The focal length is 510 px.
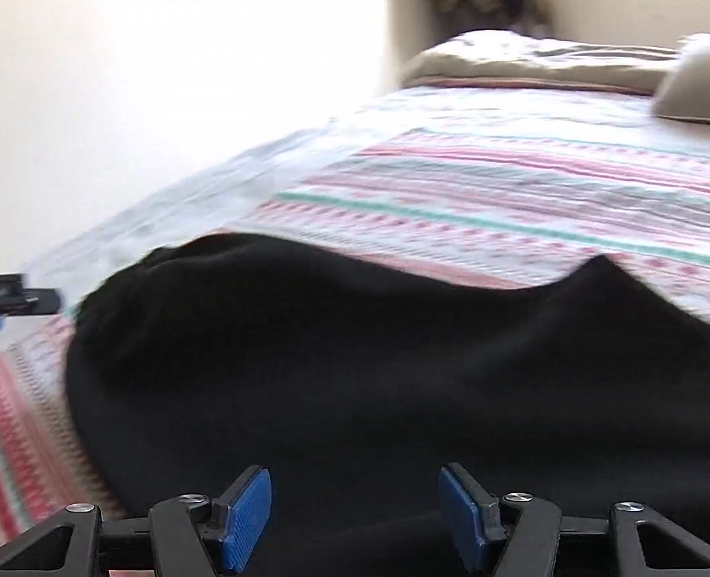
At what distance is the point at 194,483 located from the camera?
20.2 cm

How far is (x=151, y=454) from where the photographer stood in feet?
0.72

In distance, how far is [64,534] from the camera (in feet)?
0.24

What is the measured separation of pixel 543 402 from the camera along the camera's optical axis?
20.0 centimetres

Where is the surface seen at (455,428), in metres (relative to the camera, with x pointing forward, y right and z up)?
(0.201, 0.042, -0.057)

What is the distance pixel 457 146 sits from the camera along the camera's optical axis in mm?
683

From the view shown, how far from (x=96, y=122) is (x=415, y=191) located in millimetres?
1155

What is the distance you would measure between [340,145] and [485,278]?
1.727 ft

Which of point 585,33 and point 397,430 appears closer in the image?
point 397,430

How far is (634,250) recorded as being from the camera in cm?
35.6

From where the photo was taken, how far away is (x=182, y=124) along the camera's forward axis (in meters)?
1.46

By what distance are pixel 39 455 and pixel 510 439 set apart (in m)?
0.29

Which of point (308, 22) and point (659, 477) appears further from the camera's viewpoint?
point (308, 22)

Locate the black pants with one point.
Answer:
[389, 373]

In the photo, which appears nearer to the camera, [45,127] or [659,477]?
[659,477]

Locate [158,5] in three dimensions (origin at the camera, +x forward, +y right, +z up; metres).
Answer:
(1.315, -0.596, 0.896)

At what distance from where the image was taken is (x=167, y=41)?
1366 millimetres

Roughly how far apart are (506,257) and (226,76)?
1.43m
